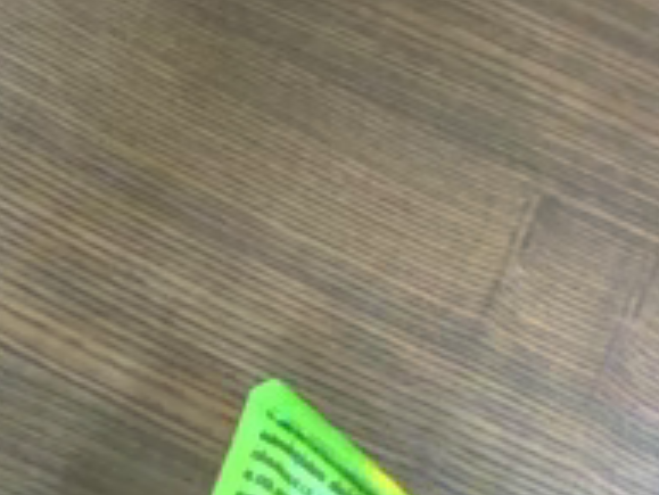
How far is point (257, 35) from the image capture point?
29.2cm

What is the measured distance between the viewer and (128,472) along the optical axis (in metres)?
0.28

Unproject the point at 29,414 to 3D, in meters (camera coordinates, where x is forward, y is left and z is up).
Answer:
(0.272, 0.075, -0.042)

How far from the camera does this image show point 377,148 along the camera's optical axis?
0.988 feet

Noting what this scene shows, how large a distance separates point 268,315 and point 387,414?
0.131ft

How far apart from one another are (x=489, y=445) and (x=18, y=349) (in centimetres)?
12.5

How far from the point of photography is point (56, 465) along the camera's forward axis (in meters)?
0.27

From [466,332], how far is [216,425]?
0.231ft

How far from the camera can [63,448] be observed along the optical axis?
0.28m

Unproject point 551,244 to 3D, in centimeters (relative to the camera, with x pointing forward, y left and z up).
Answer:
(31.5, -5.7, 0.2)

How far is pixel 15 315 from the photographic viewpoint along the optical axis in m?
0.27

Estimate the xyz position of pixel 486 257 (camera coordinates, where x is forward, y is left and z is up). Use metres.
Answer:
(0.309, -0.040, -0.002)

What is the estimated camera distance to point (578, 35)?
31.9 cm

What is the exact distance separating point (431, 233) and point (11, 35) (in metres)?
0.12

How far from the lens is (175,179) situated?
0.28 meters

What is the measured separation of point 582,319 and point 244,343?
0.302ft

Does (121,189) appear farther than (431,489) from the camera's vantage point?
No

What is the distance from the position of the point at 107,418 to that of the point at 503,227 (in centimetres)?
11.6

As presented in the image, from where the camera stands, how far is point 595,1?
321 mm
